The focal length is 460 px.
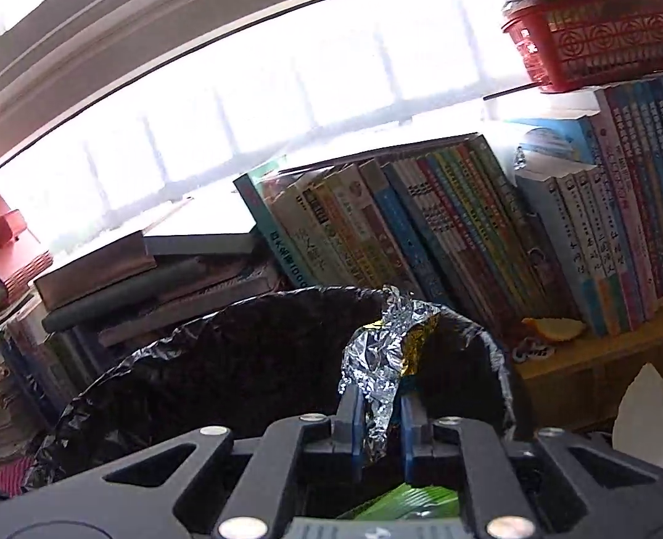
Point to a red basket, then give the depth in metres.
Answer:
(605, 37), 0.329 metres

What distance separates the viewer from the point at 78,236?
70.6 centimetres

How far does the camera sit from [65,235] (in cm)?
70.8

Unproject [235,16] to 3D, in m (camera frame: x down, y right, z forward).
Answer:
(-0.294, -0.118, 0.472)

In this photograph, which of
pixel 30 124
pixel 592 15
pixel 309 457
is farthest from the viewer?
pixel 30 124

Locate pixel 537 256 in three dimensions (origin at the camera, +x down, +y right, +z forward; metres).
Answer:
(-0.014, 0.197, 0.411)

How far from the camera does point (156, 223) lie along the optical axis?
0.44m

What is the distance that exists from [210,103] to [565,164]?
477mm

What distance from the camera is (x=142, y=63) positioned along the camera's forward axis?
19.65 inches

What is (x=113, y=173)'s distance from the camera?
662 mm

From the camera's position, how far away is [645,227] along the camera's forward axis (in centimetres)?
35.7

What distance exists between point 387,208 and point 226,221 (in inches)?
5.88

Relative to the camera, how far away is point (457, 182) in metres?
0.40

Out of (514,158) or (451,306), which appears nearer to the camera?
(514,158)

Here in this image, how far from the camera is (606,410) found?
379 mm

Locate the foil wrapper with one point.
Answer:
(384,349)

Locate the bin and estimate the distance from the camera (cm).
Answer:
[236, 349], 32.8 cm

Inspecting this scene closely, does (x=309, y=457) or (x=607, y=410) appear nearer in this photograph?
(x=309, y=457)

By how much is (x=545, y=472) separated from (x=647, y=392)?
371 millimetres

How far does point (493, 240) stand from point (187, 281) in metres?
0.28
